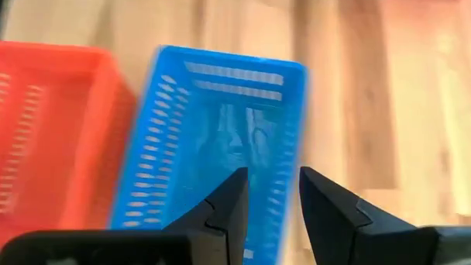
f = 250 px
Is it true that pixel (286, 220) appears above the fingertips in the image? No.
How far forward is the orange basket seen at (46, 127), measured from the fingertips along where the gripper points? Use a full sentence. Along the tool axis, the orange basket seen at (46, 127) sits beyond the tool tip by 5.0 inches.
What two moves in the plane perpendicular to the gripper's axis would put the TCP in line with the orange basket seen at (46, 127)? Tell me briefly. You'd move 8.1 inches to the left and 0.8 inches down.
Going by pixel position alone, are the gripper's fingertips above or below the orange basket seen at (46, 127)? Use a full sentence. In the frame, the gripper's fingertips are below the orange basket seen at (46, 127).
